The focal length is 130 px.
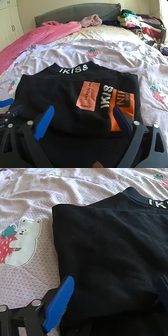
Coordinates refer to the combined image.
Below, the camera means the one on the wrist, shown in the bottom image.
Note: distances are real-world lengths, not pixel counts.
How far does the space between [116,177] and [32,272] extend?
271 mm

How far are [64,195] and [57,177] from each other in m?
0.090

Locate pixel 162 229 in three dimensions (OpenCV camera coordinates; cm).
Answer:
(10.9, -3.2, 15.6)

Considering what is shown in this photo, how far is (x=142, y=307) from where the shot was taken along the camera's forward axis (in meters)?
0.101

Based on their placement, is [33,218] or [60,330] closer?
[60,330]

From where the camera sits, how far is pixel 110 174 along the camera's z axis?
10.64 inches

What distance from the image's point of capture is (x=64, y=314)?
0.384 feet

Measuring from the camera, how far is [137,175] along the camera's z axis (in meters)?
0.280

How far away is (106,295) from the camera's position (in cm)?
10.9

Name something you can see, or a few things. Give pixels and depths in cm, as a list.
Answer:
- lilac strawberry-print cover (30, 205): 22.2 cm
- black sweater (125, 245): 13.8 cm

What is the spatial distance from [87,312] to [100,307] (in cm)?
1.3

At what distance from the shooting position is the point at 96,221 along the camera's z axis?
0.523 feet

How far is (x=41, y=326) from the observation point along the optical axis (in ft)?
0.206

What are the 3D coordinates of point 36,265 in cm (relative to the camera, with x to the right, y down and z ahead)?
(-6.2, 1.8, 16.1)

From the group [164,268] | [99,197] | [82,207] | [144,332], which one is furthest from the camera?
[99,197]

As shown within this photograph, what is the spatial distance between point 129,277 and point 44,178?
30.4 centimetres

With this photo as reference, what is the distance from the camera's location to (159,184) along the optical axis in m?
0.259

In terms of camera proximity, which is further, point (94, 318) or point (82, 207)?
point (82, 207)
